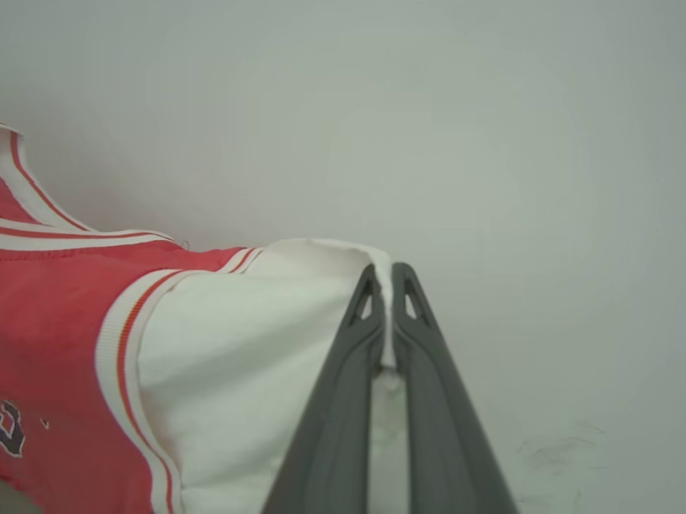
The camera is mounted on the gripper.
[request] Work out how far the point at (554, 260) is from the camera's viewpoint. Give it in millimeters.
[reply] 320 millimeters
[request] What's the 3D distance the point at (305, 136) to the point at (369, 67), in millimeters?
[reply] 78 millimeters
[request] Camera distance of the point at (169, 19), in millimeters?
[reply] 285 millimeters
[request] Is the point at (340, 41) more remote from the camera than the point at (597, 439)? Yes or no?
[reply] No
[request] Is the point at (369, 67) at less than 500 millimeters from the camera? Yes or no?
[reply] Yes
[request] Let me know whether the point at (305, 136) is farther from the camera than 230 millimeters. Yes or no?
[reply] Yes
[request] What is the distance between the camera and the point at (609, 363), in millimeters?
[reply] 317 millimeters
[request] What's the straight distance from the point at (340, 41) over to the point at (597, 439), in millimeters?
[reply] 454 millimeters
